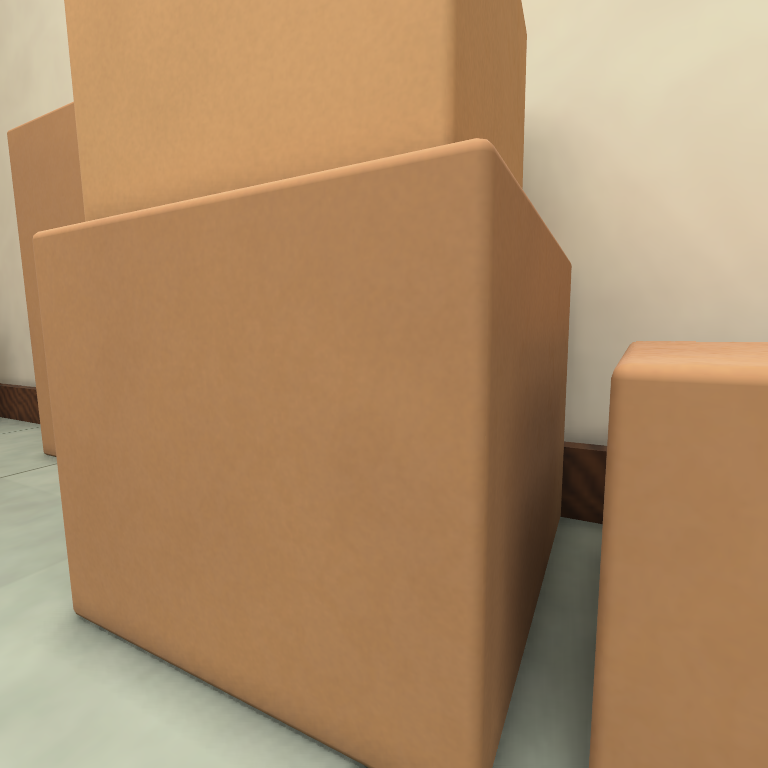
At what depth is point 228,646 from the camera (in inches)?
15.51

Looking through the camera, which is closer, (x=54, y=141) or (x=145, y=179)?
(x=145, y=179)

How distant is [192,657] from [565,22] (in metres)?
1.042

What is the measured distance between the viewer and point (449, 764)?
299 millimetres

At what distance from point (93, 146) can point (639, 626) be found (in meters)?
0.643

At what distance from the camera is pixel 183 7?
1.283 feet

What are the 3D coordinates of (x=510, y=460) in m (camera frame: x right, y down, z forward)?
(0.097, 0.059, 0.332)

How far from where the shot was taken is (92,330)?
1.422 feet

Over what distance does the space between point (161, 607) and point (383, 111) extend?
497 millimetres

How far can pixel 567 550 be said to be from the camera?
666 mm

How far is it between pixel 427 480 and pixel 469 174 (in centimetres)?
18.6

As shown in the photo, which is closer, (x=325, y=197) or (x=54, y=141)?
(x=325, y=197)

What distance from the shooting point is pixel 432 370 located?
270 mm

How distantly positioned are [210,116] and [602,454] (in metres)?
0.730

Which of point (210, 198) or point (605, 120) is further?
point (605, 120)

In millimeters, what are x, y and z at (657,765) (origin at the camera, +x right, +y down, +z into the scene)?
(172, 240, 272)

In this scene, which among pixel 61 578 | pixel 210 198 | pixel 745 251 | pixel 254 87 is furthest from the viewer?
pixel 745 251

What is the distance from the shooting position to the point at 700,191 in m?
0.668

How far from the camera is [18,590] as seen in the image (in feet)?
1.897

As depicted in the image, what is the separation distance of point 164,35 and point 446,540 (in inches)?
19.92

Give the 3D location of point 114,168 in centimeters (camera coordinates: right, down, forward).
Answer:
(-28.0, -22.4, 45.0)

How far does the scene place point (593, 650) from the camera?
46.0cm

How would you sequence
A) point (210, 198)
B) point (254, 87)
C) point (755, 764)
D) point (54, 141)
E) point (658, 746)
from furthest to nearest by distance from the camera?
point (54, 141)
point (254, 87)
point (210, 198)
point (658, 746)
point (755, 764)
